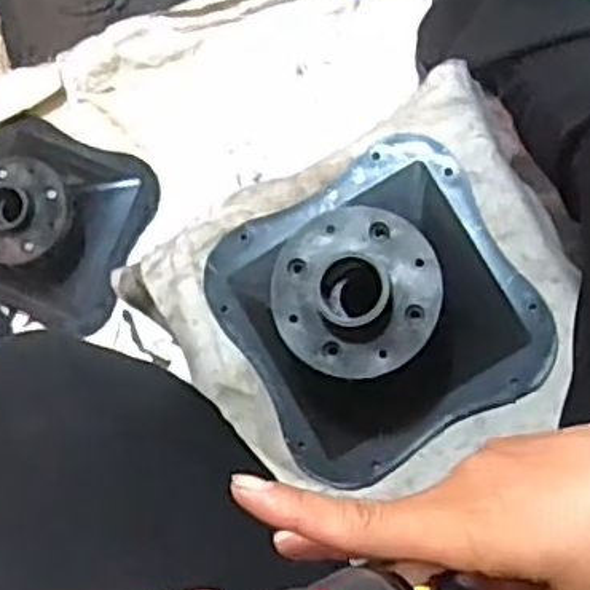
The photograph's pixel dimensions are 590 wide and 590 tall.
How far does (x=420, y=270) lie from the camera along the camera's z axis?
495 mm

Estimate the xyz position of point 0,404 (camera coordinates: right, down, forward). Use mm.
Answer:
(-171, 64, 539)

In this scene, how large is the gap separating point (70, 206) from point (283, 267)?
39.8 cm

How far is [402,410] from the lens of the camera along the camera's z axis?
0.552m

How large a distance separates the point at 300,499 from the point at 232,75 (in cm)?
62.9

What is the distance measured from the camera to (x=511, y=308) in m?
0.545

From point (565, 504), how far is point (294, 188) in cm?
34.8

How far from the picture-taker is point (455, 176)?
563 mm

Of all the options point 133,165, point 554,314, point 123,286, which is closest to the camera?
point 554,314

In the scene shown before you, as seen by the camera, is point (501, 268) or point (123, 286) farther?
point (123, 286)

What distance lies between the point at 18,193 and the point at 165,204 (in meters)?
0.133

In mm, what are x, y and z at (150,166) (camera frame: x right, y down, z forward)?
(-138, -124, 882)

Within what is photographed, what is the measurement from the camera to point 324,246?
20.11 inches

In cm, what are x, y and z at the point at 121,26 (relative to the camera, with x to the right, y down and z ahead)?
(-16.5, -26.0, 88.9)

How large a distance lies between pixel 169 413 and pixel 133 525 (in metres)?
0.070

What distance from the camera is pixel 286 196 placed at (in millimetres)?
594

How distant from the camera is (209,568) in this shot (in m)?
0.541

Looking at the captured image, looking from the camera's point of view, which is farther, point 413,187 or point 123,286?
point 123,286

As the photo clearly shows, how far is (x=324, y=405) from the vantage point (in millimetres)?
557

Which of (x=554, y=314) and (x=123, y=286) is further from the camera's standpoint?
(x=123, y=286)

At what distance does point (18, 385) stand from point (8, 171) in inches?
13.66

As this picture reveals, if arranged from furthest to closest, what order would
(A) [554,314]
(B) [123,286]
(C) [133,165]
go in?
(C) [133,165], (B) [123,286], (A) [554,314]

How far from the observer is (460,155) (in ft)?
1.852
